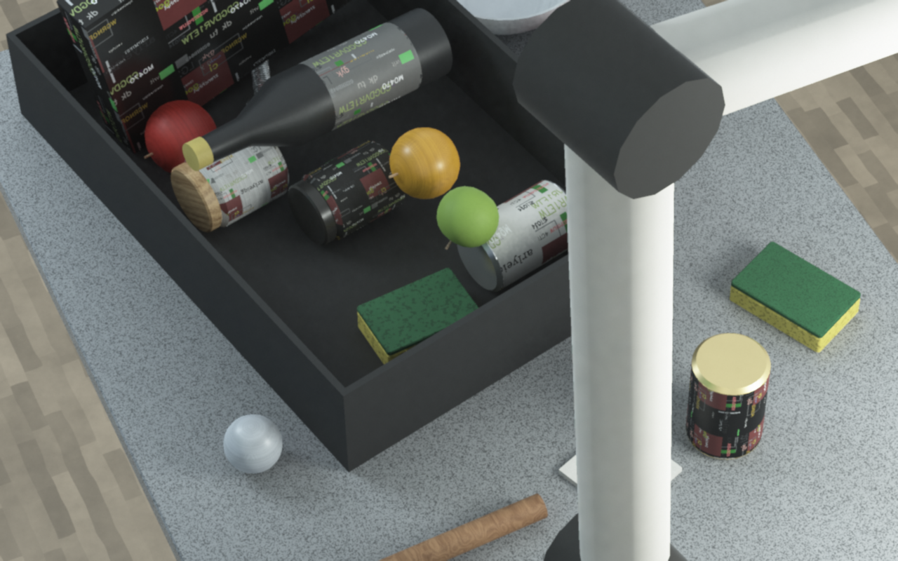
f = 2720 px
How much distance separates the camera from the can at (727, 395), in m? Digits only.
2.54

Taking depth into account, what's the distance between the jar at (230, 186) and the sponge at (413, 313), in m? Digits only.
0.23

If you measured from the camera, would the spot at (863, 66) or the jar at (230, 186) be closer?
jar at (230, 186)

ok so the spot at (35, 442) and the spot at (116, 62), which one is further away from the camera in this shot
spot at (35, 442)

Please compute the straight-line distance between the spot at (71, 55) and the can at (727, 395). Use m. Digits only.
0.83

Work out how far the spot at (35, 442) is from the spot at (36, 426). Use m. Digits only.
0.03

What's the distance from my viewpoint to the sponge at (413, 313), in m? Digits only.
2.69

